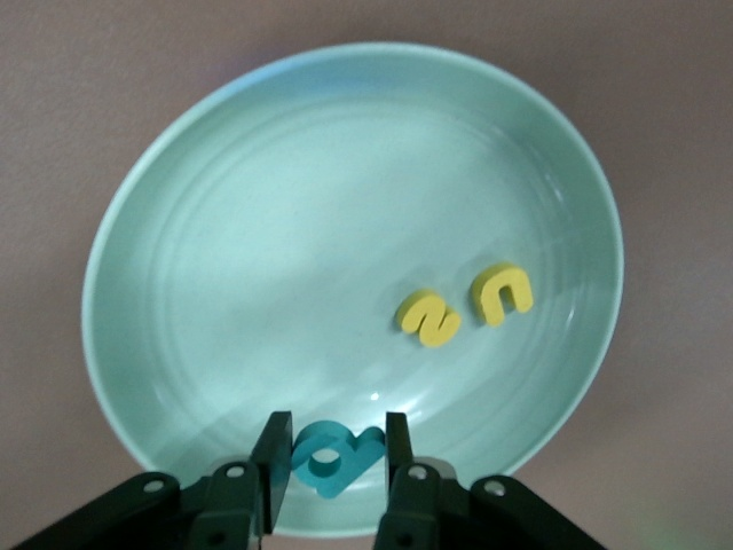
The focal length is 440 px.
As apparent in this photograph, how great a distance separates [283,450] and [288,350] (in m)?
0.046

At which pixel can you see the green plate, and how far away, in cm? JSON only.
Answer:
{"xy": [229, 228], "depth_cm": 15.8}

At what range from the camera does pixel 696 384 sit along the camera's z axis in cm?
25.0

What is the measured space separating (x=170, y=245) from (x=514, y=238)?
13.3 centimetres

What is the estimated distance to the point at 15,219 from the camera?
14.7 cm

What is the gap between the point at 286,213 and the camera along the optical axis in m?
0.161

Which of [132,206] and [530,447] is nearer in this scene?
[132,206]

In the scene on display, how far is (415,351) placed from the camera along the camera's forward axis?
196 mm

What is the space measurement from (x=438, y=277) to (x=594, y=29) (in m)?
0.110

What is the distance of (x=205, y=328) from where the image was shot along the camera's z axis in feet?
0.558

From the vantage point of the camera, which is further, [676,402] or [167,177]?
[676,402]

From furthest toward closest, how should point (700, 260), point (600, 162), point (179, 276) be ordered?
point (700, 260)
point (600, 162)
point (179, 276)

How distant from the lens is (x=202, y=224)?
15.4 cm

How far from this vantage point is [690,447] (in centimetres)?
27.1

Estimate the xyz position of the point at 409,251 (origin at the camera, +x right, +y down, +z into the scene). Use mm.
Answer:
(16, -10, 178)

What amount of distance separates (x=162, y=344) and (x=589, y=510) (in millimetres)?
271

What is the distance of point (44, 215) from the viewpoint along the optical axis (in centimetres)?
14.8

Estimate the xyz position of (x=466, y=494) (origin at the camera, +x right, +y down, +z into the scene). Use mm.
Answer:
(25, 56, 113)
